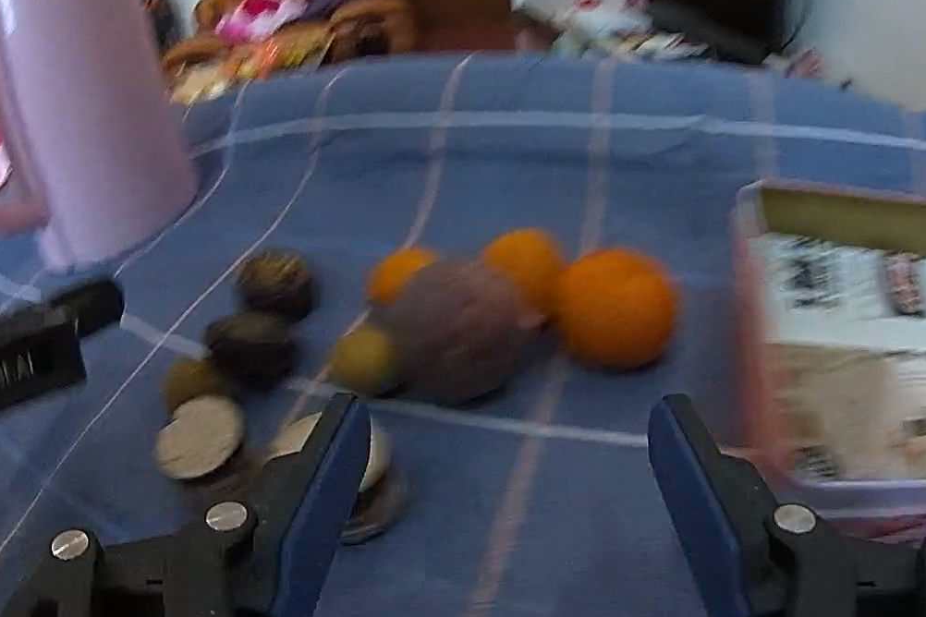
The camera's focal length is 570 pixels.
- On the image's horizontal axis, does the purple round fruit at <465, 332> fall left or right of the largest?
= left
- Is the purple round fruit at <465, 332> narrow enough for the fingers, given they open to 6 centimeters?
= Yes
